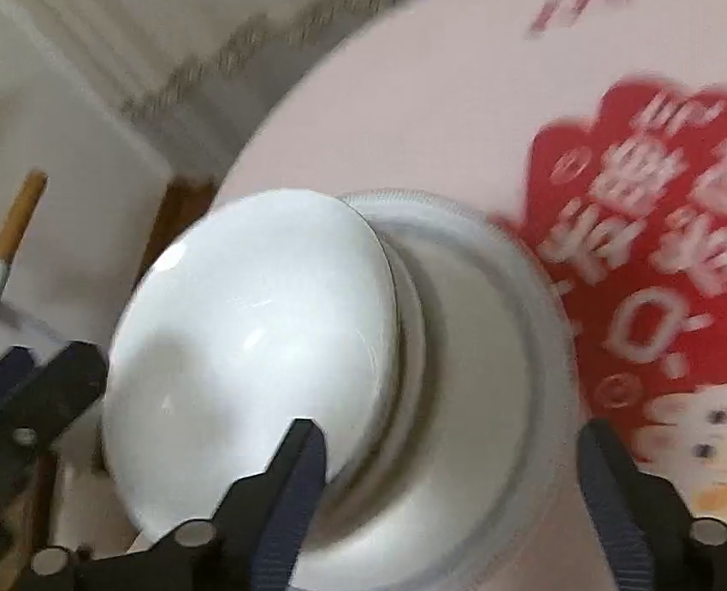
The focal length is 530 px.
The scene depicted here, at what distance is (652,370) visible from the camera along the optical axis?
0.19 m

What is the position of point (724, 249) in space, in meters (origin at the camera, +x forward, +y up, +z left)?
(0.196, 0.021, -0.161)

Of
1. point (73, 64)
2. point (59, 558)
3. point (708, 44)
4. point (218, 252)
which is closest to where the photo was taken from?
point (59, 558)

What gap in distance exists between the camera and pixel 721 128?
222 millimetres

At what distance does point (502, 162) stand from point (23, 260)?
4.540 feet

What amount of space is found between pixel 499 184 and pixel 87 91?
1.44 meters

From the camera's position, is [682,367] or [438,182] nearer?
[682,367]

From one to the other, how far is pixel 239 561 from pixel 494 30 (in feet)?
1.21

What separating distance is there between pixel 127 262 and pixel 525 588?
1.63m

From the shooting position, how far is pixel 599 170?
24.6 centimetres

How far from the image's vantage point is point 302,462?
0.10m

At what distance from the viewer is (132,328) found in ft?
0.57

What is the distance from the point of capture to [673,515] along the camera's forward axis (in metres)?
0.07

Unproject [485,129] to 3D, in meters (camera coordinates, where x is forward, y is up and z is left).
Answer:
(0.296, 0.098, -0.070)

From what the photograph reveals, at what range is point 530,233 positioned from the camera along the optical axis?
249 millimetres

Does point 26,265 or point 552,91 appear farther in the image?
point 26,265

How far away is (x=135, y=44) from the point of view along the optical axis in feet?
3.61

